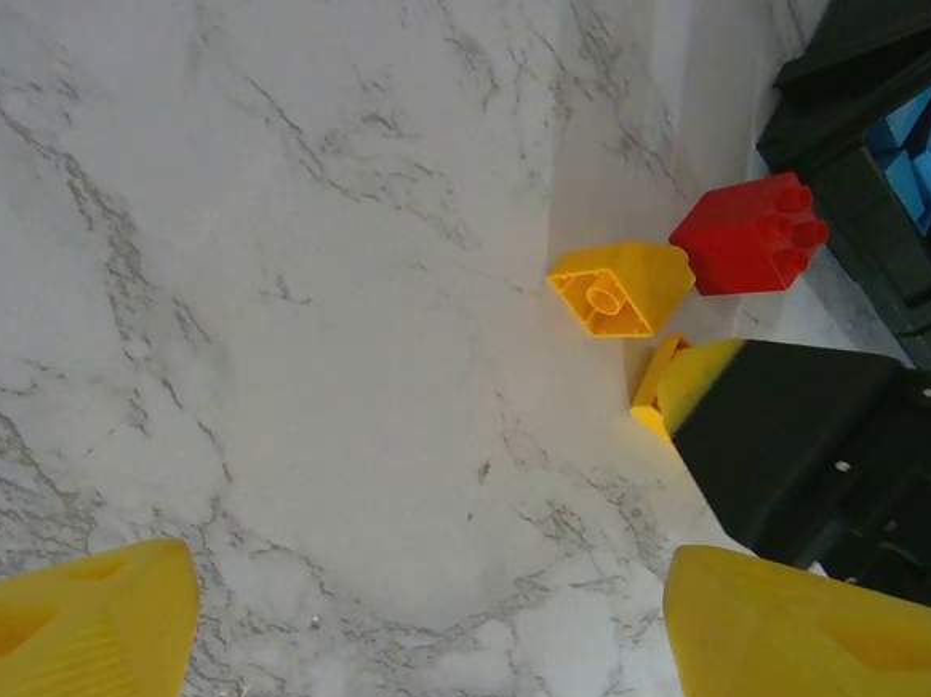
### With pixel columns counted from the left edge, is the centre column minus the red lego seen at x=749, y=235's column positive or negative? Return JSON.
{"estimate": "negative"}

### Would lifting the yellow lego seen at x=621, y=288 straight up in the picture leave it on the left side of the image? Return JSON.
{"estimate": "no"}

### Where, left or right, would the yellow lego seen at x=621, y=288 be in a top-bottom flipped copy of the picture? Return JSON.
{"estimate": "right"}

